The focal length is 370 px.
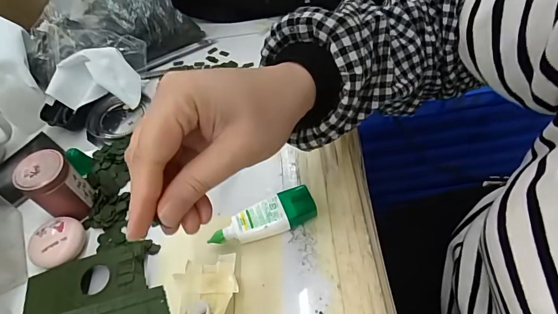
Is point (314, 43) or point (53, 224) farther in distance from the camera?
point (53, 224)

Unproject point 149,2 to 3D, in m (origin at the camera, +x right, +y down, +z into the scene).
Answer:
(-0.168, -0.200, 0.485)

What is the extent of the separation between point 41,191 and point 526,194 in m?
0.38

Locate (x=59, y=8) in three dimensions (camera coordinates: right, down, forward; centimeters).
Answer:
(-29.5, -19.8, 50.3)

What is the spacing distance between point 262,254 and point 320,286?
59mm

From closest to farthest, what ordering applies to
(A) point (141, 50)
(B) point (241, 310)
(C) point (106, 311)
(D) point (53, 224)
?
(C) point (106, 311)
(B) point (241, 310)
(D) point (53, 224)
(A) point (141, 50)

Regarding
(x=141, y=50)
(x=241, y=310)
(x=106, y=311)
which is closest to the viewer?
(x=106, y=311)

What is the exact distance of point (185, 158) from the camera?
0.784 ft

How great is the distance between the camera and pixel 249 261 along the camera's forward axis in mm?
322

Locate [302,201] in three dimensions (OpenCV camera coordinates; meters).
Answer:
(0.022, 0.040, 0.332)

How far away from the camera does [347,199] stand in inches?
13.91

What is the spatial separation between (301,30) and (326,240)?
7.06 inches

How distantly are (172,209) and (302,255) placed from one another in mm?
159

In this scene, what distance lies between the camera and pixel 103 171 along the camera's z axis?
0.39m

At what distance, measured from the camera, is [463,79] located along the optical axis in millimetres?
345

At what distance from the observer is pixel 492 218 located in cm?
26.2

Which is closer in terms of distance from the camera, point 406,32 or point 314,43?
point 314,43

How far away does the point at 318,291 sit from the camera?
0.989ft

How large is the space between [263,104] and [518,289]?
7.73 inches

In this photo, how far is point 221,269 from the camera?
0.939 ft

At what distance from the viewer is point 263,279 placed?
0.31 meters

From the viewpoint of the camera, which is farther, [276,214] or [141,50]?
[141,50]

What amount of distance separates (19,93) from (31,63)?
0.258ft
